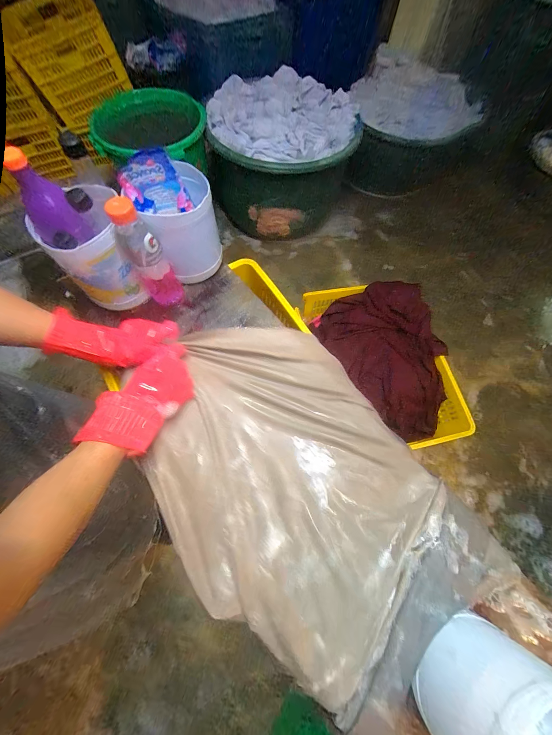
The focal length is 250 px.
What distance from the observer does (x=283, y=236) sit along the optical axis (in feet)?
4.607

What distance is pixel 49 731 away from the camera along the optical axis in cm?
72.9

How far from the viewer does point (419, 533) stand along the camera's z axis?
393mm

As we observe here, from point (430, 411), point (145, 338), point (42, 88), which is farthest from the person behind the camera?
point (42, 88)

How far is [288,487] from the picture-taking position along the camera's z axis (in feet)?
1.411

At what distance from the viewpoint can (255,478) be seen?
1.430 feet

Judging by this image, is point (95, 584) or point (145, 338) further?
point (95, 584)

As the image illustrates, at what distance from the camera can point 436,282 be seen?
1.421 m

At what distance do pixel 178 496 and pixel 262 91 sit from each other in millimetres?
1652

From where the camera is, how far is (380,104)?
1.403 m

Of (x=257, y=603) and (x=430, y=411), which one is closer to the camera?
(x=257, y=603)

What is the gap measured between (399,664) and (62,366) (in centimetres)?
130.3

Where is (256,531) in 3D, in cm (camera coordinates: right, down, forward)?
(-3.2, 26.5, 40.5)

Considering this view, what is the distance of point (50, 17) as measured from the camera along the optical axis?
3.595ft

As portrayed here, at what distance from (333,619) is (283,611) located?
0.232ft

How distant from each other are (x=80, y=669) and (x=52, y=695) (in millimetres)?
84

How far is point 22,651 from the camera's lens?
0.437 m

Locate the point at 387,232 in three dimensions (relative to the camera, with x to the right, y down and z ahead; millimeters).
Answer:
(694, -839, 1561)

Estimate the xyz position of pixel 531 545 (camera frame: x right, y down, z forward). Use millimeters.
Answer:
(962, 671, 948)

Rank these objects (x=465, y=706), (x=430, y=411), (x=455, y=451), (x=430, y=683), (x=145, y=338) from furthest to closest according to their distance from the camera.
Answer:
(x=455, y=451) → (x=430, y=411) → (x=145, y=338) → (x=430, y=683) → (x=465, y=706)

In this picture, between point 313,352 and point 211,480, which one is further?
point 313,352

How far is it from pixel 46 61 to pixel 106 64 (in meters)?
0.254

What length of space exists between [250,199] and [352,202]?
0.569 m
